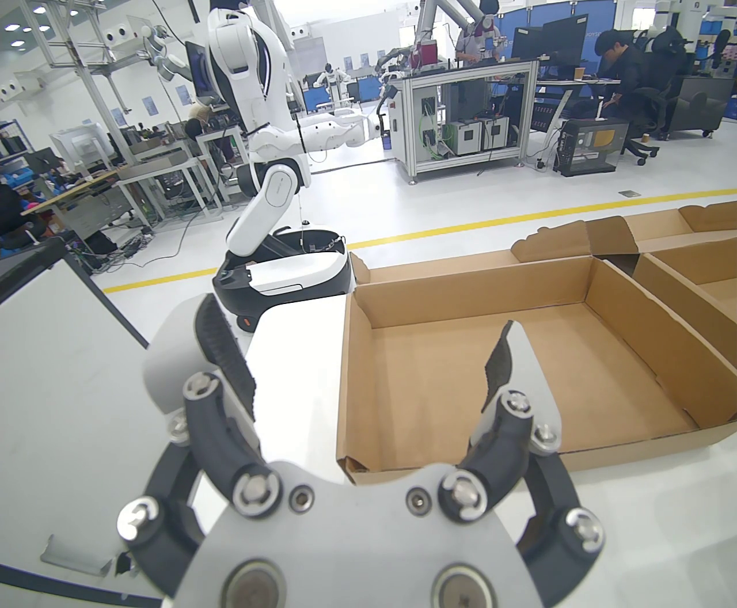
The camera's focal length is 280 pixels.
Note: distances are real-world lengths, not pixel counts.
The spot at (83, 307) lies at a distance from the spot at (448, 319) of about fifty-six centimetres.
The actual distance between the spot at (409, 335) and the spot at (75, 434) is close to fifty centimetres.
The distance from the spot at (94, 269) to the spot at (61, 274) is three hundred thirty-six centimetres.
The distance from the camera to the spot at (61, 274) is thirty-eight centimetres.
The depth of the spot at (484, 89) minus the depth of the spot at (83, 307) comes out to two hundred forty-one centimetres.
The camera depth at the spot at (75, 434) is thirty-six centimetres.
